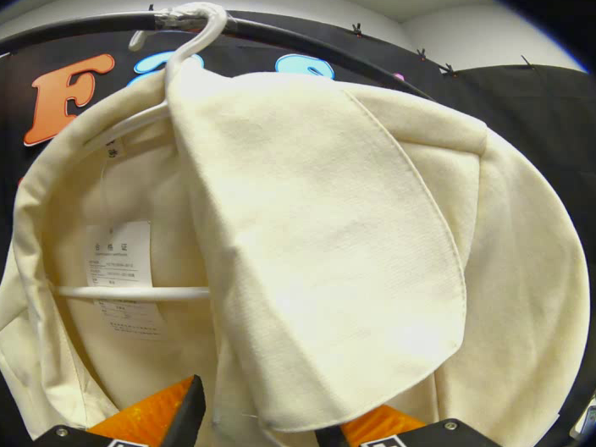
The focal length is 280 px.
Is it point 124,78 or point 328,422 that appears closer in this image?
point 328,422

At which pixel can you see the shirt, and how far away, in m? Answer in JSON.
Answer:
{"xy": [333, 260], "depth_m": 0.076}

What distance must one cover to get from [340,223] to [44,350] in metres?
0.16

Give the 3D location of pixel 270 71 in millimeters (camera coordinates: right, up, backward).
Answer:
(-63, 578, -769)

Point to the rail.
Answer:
[47,31]

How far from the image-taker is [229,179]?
77mm

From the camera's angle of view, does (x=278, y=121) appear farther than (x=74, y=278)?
No

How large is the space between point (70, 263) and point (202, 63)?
85.6 cm

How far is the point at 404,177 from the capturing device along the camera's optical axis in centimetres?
8.7

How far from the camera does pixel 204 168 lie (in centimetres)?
7.6

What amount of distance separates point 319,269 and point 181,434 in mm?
87

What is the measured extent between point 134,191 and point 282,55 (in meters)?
0.94

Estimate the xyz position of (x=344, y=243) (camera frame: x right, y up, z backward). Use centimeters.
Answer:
(1.4, -0.6, -7.8)

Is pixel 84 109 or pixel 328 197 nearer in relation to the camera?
pixel 328 197

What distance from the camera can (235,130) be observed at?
0.270ft

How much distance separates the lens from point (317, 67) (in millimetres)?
827

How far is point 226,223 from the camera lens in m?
0.07

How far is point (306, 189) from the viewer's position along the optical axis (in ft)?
0.27

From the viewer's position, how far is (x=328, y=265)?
76 millimetres
